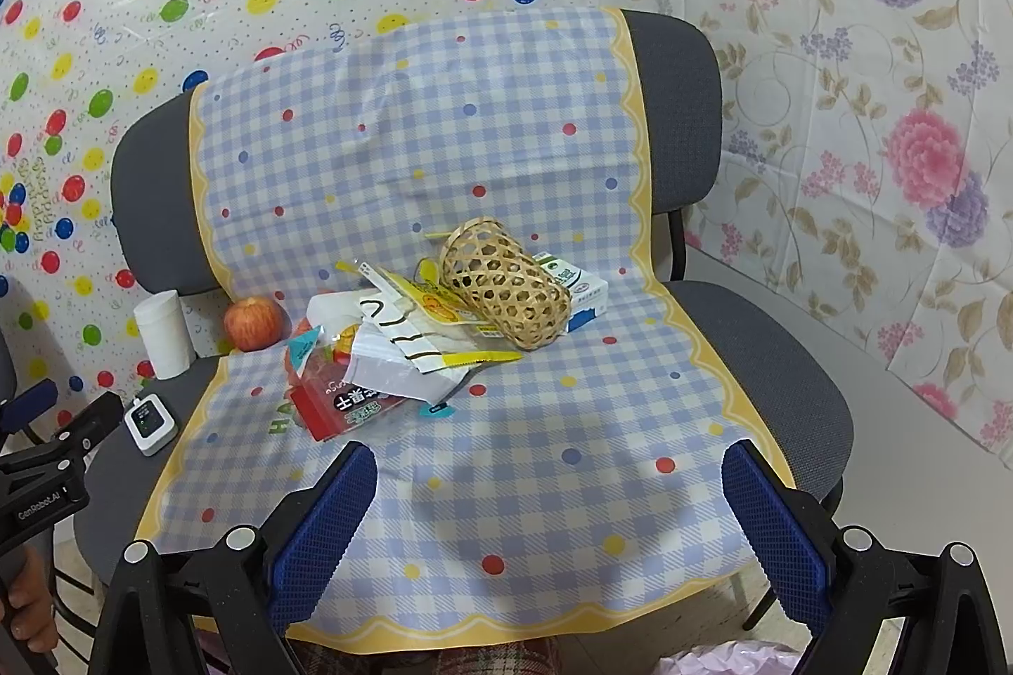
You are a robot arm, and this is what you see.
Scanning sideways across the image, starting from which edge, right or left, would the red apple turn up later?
Right.
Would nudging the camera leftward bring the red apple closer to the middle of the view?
Yes.
